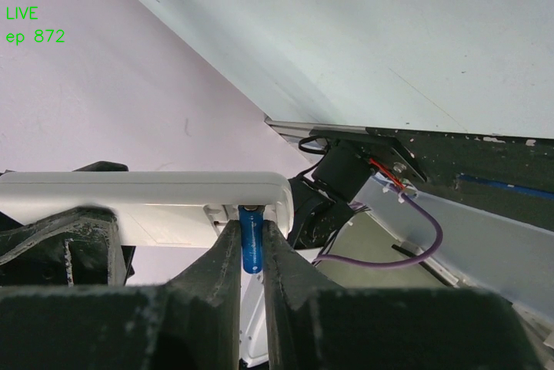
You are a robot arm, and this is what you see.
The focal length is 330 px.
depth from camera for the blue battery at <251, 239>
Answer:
roughly 0.131m
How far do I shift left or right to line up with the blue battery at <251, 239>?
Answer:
left 0.001m
